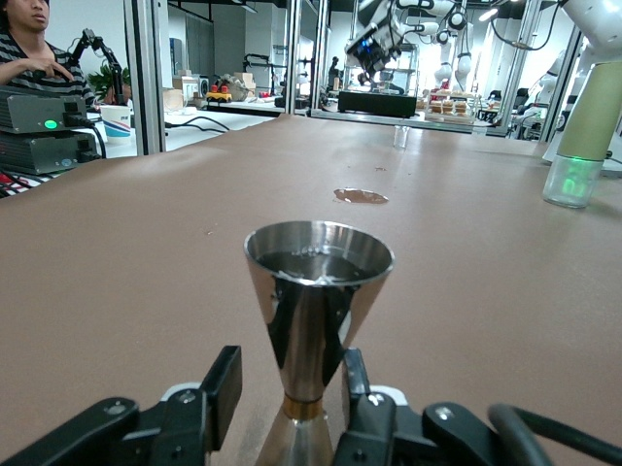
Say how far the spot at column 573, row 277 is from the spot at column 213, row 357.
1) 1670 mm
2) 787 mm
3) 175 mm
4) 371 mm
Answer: 4)
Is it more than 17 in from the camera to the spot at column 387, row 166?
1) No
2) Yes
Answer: 2)
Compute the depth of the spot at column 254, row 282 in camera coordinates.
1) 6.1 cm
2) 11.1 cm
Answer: 2)
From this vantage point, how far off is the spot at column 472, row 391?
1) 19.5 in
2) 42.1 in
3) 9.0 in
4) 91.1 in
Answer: 3)
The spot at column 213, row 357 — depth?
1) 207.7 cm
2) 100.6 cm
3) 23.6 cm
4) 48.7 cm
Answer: 3)
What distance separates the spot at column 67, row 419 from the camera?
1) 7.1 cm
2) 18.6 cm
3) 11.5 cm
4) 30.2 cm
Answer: 2)
